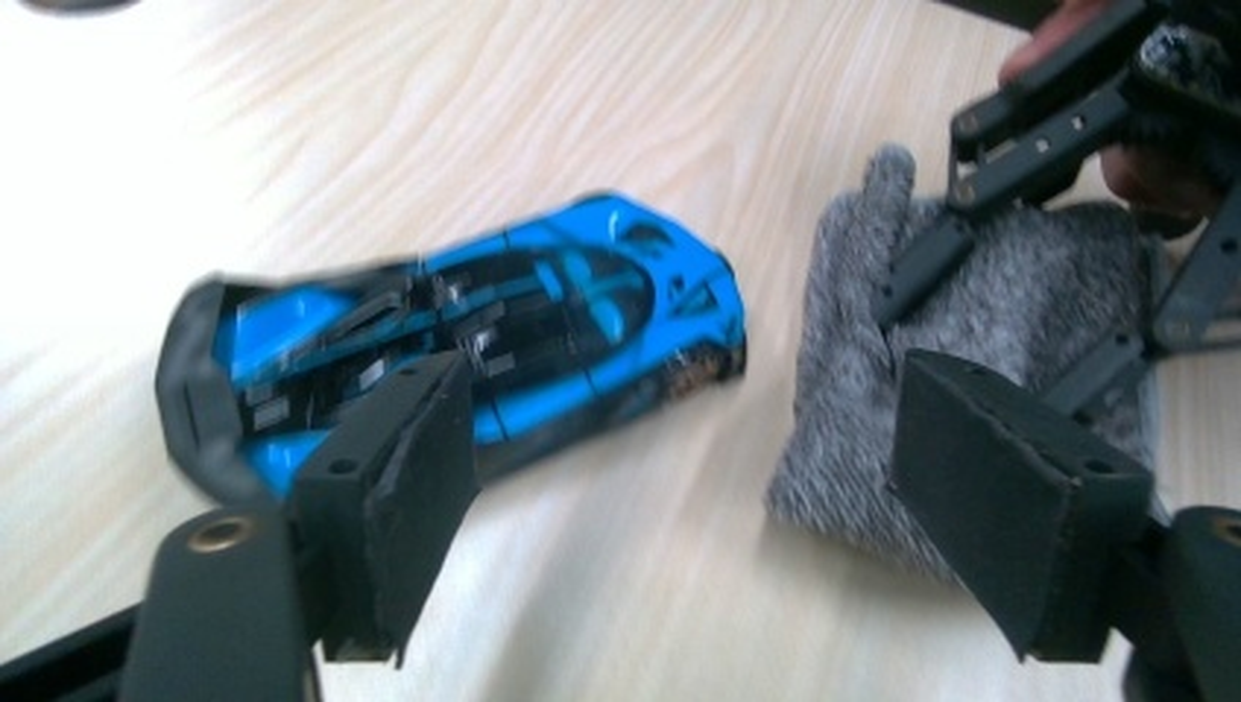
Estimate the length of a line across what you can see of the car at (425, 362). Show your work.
Physical span: about 15.0 cm
Edge pixels: (161, 419), (739, 295)
Span in pixels = sqrt((739 - 161)^2 + (419 - 295)^2) = 591 px
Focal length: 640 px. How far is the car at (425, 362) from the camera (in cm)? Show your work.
Depth = focal length * physical span / span in pixels = 640 * 15.0 / 591 = 16.2 cm
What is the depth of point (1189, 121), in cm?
16.6
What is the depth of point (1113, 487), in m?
0.056
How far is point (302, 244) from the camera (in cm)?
20.6
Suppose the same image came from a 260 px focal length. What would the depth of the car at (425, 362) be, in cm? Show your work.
Depth = focal length * physical span / span in pixels = 260 * 15.0 / 591 = 6.6 cm
